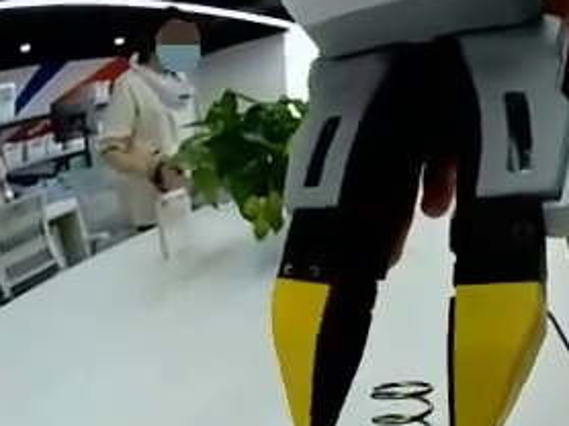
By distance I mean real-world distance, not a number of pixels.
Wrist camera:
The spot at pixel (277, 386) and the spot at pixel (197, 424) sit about 9.7 cm from each other.
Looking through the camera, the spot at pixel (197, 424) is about 39.2 cm away.
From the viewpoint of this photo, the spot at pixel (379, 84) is 13.4 cm away.
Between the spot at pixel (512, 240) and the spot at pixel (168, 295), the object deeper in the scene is the spot at pixel (168, 295).
